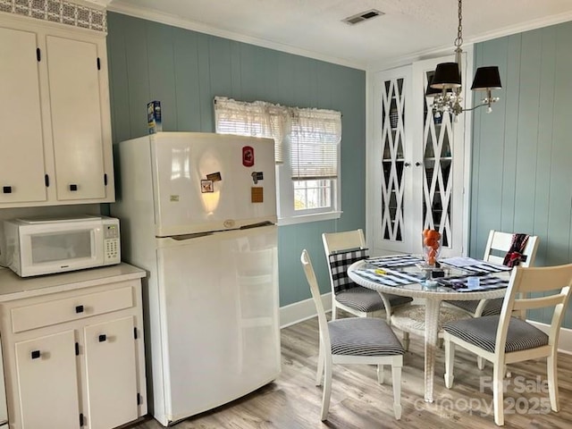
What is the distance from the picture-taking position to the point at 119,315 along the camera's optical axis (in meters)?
2.36

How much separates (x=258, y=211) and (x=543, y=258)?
2.42m

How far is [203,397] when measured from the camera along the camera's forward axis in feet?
8.21

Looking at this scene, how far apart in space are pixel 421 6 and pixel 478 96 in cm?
115

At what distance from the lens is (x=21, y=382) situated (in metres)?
2.05

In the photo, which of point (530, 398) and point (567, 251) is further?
point (567, 251)

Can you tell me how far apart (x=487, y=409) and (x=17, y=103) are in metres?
3.15

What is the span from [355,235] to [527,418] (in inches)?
67.3

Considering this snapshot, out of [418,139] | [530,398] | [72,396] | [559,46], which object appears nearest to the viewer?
[72,396]

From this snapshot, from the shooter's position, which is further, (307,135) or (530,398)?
(307,135)

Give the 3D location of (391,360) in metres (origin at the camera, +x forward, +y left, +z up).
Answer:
(2.36, -0.58, -0.81)

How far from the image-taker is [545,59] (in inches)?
131

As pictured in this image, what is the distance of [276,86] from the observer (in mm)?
3756

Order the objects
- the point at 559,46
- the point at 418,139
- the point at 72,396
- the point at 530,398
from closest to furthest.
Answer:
the point at 72,396 < the point at 530,398 < the point at 559,46 < the point at 418,139

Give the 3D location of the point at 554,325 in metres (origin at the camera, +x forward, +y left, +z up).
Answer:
(2.39, -1.51, -0.62)

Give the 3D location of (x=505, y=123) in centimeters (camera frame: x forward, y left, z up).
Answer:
(358, -184, 76)

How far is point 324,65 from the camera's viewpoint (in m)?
4.16

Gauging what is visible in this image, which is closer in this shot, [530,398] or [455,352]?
[530,398]

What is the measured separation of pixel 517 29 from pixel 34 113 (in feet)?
11.6

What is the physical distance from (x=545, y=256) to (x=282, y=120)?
244 cm

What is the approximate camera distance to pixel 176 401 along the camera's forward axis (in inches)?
94.7

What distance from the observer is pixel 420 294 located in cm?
237

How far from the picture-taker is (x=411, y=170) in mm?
4227
